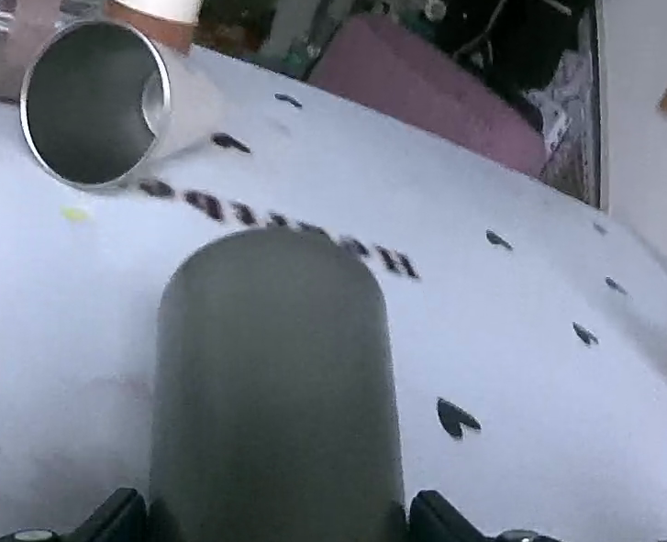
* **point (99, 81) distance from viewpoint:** 29.8 cm.
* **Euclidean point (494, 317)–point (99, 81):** 25.5 cm.
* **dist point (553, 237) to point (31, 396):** 52.9 cm.
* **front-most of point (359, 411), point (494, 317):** Point (359, 411).
